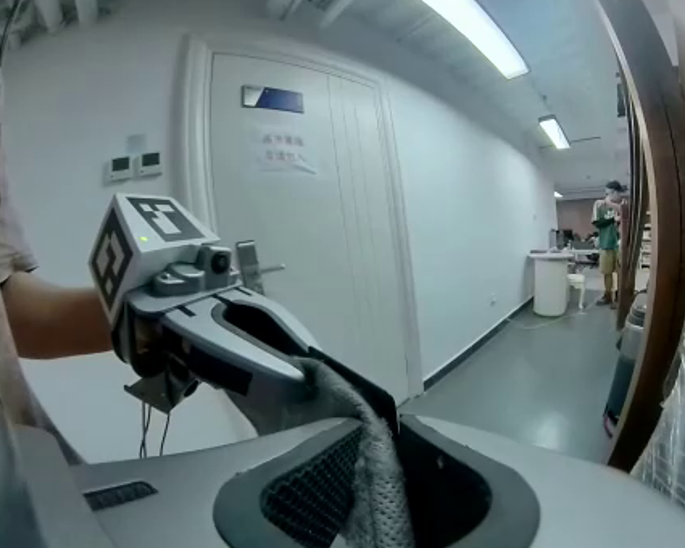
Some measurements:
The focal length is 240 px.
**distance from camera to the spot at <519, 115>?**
2.29 m.

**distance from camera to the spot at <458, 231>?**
1.73 m.

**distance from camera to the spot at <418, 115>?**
1.49 m.

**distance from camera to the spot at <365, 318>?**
1.26 m.

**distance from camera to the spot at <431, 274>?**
1.54 m.

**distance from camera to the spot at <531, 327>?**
2.08 m.

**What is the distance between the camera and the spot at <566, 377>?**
1.18 m.

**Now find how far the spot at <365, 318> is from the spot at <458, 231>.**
1.07 m.

